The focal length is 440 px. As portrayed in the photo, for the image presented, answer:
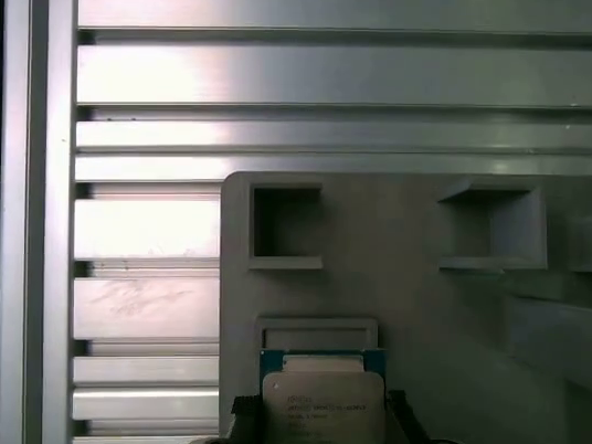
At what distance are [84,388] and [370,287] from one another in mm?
153

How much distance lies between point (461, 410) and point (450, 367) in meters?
0.022

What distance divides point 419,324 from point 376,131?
0.330ft

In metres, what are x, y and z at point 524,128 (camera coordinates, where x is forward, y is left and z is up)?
(0.233, -0.121, 0.049)

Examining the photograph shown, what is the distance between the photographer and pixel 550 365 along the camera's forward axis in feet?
0.593

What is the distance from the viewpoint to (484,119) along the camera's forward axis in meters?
0.233

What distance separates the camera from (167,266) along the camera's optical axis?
22.2 cm

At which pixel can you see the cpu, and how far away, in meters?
(323, 418), 0.149 meters

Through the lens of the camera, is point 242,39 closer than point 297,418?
No

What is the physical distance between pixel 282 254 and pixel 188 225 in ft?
0.166

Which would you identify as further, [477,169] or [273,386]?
[477,169]

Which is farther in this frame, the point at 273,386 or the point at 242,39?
the point at 242,39

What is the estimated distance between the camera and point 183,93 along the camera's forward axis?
22.9 centimetres

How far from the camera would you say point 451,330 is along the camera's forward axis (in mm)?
215

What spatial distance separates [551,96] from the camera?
23.4 cm

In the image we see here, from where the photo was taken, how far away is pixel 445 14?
0.236m

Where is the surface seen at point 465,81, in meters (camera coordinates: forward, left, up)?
(0.233, -0.089, 0.074)

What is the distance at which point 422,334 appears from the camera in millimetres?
215
